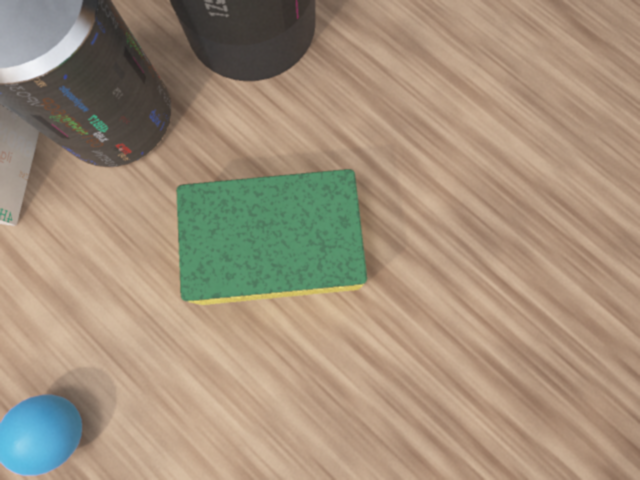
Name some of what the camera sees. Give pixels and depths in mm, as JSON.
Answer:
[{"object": "ball", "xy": [39, 434], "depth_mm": 233}]

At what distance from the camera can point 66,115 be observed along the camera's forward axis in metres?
0.226

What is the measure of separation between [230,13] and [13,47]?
0.102 m

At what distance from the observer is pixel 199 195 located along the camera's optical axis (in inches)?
10.07

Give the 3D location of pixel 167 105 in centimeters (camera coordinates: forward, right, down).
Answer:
(29.3, -9.5, -8.4)

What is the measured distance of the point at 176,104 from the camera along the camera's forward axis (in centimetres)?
30.7

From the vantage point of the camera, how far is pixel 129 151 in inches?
11.05

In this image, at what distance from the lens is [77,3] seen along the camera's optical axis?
0.645 ft

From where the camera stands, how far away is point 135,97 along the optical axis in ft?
0.823

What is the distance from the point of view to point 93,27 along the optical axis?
0.201 metres

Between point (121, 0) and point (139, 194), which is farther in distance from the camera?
point (121, 0)

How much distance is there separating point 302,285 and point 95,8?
15.7 cm

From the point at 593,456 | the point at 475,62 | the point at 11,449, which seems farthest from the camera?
the point at 475,62

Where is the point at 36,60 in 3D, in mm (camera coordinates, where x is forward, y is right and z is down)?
(192, -116, -74)

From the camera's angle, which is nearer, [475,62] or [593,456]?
[593,456]

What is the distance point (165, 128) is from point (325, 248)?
0.133 meters

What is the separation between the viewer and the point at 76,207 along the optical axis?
29.4 centimetres

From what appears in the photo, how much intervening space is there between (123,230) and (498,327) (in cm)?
23.6
